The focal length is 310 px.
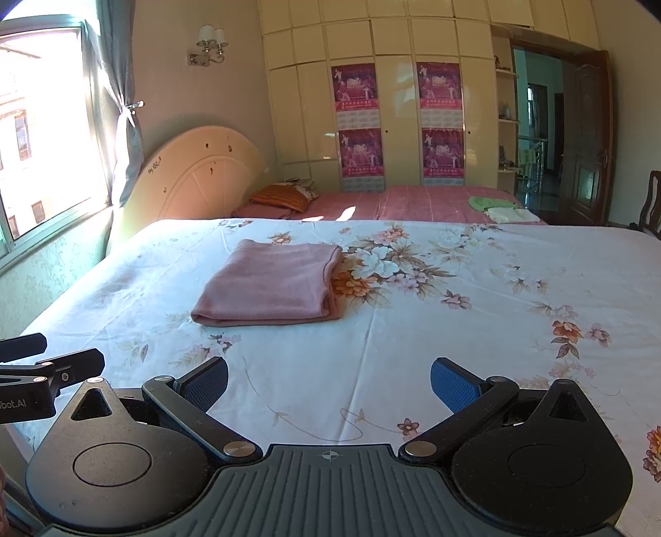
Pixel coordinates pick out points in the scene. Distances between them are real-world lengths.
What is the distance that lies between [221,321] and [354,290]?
228mm

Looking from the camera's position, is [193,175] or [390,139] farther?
[390,139]

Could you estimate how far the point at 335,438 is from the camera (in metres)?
0.286

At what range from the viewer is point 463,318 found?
0.428 m

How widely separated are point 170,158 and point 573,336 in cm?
164.6

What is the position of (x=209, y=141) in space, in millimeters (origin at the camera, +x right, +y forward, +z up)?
(-724, 1604, 876)

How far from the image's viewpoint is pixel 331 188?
9.182 feet

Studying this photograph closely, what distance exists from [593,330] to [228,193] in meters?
1.984

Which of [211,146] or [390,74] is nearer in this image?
[211,146]

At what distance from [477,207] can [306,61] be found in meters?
1.949

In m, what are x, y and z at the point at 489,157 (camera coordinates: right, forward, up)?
(1.402, 2.319, 1.167)

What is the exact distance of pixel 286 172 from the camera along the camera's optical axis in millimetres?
2787

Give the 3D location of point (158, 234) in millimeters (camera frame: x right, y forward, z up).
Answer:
(-532, 841, 166)

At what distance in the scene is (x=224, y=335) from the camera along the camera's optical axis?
455mm

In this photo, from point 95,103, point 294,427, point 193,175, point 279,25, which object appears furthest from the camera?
point 279,25

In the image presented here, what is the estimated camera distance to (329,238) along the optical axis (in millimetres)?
737

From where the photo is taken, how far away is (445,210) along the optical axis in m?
1.593

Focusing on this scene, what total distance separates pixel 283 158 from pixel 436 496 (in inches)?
117.94

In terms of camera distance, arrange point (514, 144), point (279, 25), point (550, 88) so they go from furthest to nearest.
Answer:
point (550, 88)
point (514, 144)
point (279, 25)

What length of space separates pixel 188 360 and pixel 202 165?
151.0 centimetres

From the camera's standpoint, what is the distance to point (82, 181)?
0.915 m

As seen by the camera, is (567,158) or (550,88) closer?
(567,158)

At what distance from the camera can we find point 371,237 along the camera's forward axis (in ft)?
2.364
